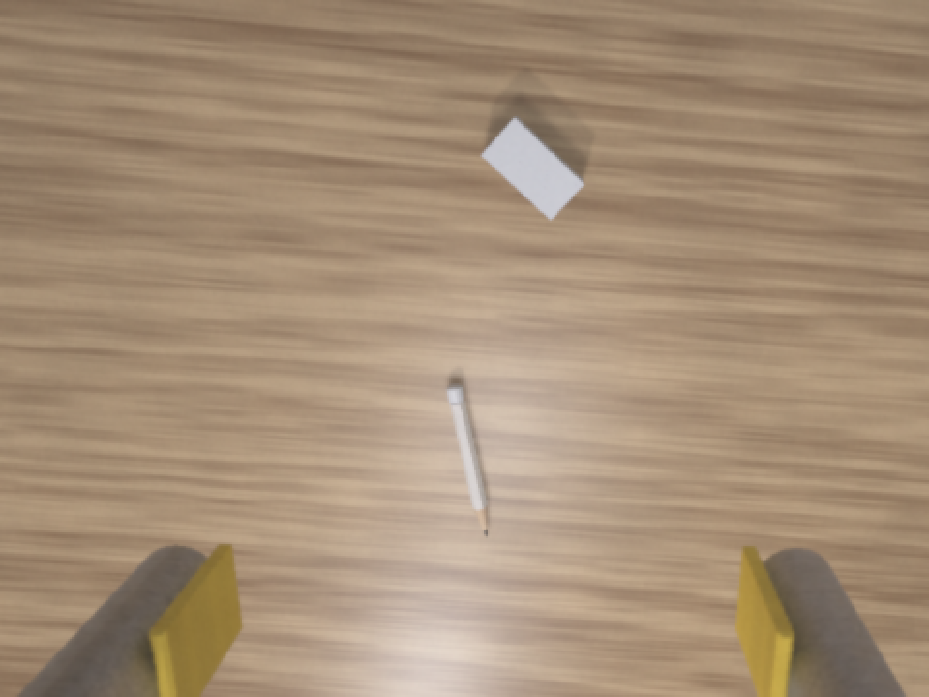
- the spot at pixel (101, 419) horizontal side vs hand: left
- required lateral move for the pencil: left
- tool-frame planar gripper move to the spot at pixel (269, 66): left by 118 millimetres and up by 83 millimetres
